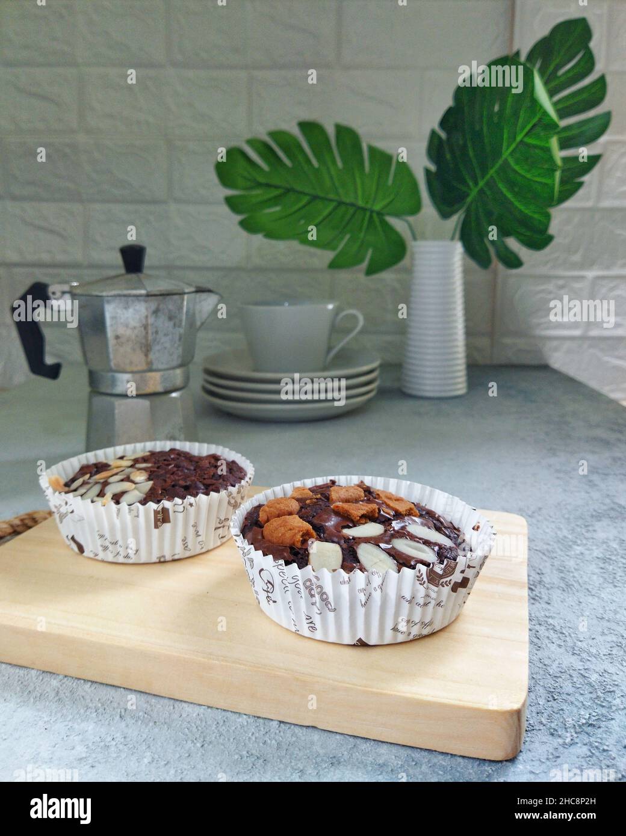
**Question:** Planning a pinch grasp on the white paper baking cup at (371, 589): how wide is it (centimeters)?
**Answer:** 10.2 cm

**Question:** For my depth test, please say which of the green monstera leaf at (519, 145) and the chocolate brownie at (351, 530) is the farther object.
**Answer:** The green monstera leaf

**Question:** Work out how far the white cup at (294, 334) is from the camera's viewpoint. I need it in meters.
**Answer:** 0.894 m

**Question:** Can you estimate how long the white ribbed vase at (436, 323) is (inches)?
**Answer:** 5.1 in

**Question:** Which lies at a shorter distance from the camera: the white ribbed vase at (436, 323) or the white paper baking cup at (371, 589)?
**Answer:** The white paper baking cup

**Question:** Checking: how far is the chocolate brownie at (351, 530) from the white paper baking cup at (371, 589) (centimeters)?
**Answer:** 4.1 cm

